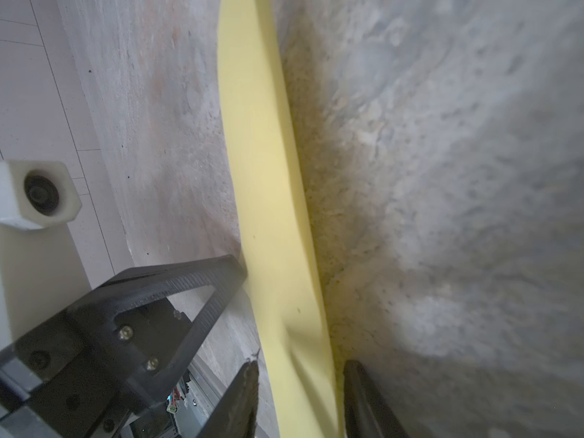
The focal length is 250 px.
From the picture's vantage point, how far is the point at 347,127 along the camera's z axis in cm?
7.4

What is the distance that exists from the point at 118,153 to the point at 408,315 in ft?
1.583

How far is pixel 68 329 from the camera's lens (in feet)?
0.397

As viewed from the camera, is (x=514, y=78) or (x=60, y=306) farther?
(x=60, y=306)

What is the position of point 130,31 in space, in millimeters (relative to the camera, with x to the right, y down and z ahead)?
(-134, -145, 217)

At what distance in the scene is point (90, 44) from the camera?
0.378m

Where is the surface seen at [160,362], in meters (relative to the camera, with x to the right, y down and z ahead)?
(-0.075, 0.077, 0.140)

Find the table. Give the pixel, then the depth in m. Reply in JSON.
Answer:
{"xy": [457, 197], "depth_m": 0.055}

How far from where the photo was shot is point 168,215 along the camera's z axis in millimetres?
257

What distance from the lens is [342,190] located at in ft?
0.263

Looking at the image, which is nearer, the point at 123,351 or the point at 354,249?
the point at 354,249

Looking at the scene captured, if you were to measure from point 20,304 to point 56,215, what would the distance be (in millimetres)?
47

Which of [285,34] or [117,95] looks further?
[117,95]

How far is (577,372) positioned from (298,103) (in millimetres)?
94

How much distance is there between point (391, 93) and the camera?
0.063 m

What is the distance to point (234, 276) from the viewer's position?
0.474 feet

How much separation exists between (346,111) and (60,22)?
2.910 feet

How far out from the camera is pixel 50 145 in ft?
1.996
